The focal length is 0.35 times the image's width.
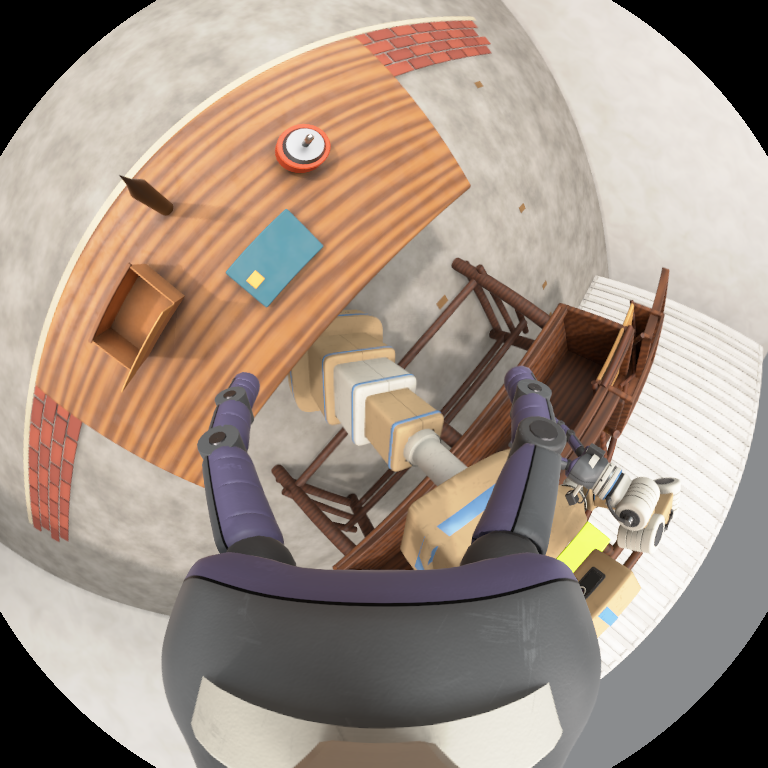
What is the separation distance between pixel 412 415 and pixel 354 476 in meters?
1.477

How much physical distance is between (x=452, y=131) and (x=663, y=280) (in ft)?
5.449

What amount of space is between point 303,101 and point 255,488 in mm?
716

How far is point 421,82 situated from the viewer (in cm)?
94.2

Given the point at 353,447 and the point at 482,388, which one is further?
the point at 482,388

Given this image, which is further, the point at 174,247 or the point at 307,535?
the point at 307,535

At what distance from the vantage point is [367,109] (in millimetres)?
401

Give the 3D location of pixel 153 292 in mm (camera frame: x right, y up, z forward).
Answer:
(-467, 185, 381)

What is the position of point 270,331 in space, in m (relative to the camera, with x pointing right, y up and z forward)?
(-0.253, 0.117, 0.556)

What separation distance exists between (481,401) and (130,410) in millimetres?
2648

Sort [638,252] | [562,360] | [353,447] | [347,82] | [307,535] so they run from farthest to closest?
[638,252]
[307,535]
[353,447]
[562,360]
[347,82]

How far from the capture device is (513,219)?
5.889 ft

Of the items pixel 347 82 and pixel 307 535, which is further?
pixel 307 535

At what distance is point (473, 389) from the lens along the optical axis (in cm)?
163.3

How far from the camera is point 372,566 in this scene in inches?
57.35

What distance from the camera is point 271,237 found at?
0.451 m

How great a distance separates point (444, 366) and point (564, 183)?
8.555ft

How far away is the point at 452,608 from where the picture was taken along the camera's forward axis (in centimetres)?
2.9

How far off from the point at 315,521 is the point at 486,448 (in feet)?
3.598

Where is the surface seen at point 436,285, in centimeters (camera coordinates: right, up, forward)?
(35.6, 66.8, 171.7)

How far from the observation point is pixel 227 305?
1.584ft

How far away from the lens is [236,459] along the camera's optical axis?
0.248 ft

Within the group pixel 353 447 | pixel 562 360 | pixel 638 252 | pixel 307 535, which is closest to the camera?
pixel 562 360
